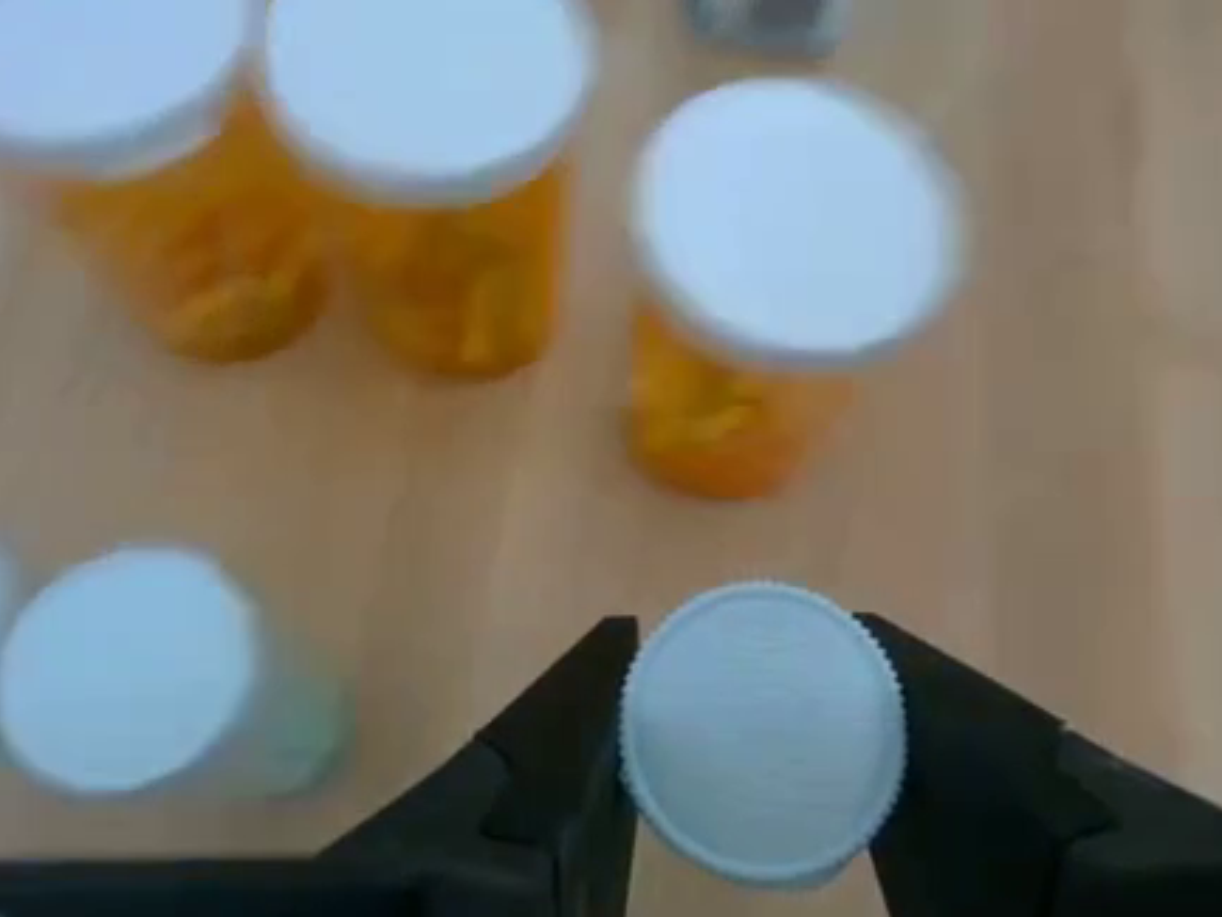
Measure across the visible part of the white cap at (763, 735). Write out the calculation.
Physical span ≈ 2.7 cm
Endpoints: (763, 585), (763, 884)
Apparent span = 884 - 585 = 299 px
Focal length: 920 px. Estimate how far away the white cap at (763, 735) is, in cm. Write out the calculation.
Depth = focal length · physical span / apparent span = 920 · 2.7 / 299 = 8.3 cm
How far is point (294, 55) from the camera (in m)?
0.123
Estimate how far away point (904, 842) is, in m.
0.092
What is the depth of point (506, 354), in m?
0.175
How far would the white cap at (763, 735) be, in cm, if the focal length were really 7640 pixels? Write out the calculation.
Depth = focal length · physical span / apparent span = 7640 · 2.7 / 299 = 69.0 cm
